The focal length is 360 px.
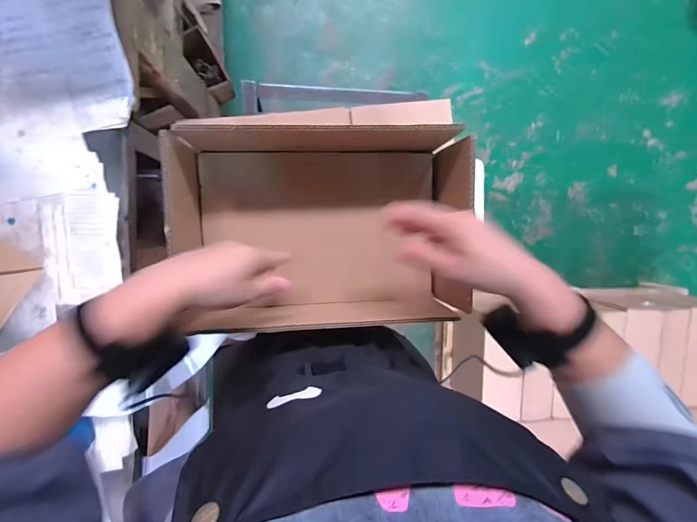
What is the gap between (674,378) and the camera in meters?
1.122

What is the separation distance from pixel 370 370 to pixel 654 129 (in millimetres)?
1674

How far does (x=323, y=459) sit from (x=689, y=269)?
1847 millimetres

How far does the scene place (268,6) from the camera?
4.002 feet

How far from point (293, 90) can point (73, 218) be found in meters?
0.698

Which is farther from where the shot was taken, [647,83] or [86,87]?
[647,83]

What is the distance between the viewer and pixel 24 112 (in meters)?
0.467

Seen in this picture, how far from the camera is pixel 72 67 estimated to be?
1.551 ft

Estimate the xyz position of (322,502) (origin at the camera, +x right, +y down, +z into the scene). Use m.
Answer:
(-0.014, 0.129, 0.192)

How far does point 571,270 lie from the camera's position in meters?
1.399

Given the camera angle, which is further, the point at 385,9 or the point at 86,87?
the point at 385,9

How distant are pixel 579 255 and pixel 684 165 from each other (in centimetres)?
56.0

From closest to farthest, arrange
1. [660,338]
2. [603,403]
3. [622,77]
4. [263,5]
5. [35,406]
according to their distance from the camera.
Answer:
[35,406]
[603,403]
[660,338]
[263,5]
[622,77]

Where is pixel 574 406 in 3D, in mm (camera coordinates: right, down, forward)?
(214, 138, 341)

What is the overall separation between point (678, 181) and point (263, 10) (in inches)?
66.83

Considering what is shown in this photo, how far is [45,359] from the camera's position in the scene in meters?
0.257

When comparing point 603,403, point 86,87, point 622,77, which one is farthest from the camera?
point 622,77

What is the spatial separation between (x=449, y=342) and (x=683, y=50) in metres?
1.408

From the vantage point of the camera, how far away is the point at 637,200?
1423 millimetres

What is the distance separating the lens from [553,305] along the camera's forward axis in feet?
1.034

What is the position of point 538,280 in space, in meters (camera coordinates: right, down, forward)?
(0.169, 0.018, 0.320)

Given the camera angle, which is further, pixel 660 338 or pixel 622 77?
pixel 622 77

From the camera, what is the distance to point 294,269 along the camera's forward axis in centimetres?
54.6
